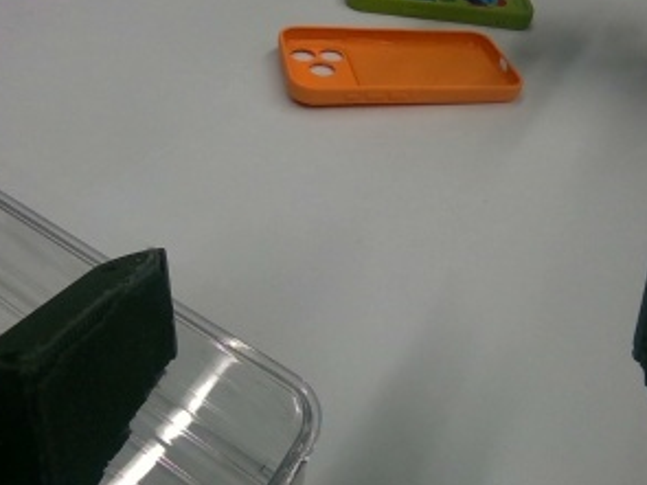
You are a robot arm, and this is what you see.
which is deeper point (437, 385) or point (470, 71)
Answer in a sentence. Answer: Ranking point (437, 385) and point (470, 71) by depth, the farther comes out as point (470, 71).
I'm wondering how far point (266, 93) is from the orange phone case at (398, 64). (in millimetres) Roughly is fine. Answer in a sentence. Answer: Between the orange phone case at (398, 64) and point (266, 93), the distance is 95 mm.
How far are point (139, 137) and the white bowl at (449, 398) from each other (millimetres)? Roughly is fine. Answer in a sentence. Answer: I'd need a view that shows the white bowl, and this one doesn't.
